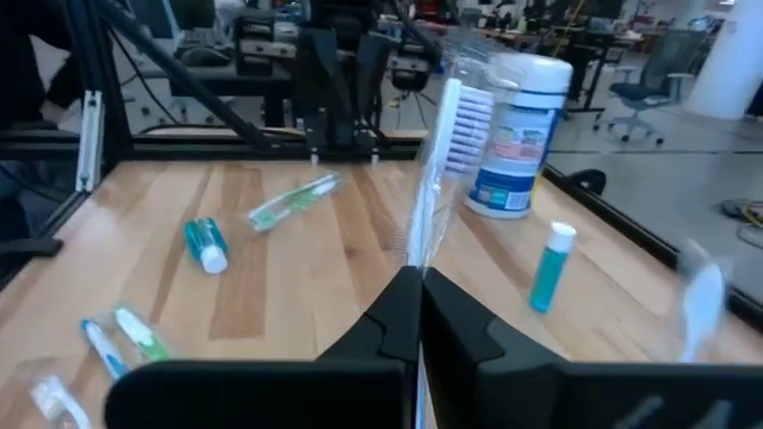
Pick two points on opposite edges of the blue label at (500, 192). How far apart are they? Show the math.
True size ≈ 4.8 cm
Edges: (498, 208), (503, 175)
Size in pixels = sqrt((503 - 498)^2 + (208 - 175)^2) = 33 px
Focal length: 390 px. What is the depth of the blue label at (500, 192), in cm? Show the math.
Distance = focal length * true size / size in pixels = 390 * 4.8 / 33 = 56.7 cm
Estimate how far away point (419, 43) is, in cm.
36.4
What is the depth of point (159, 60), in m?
0.56
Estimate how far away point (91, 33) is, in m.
0.53
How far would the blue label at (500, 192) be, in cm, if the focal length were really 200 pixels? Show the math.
Distance = focal length * true size / size in pixels = 200 * 4.8 / 33 = 29.1 cm
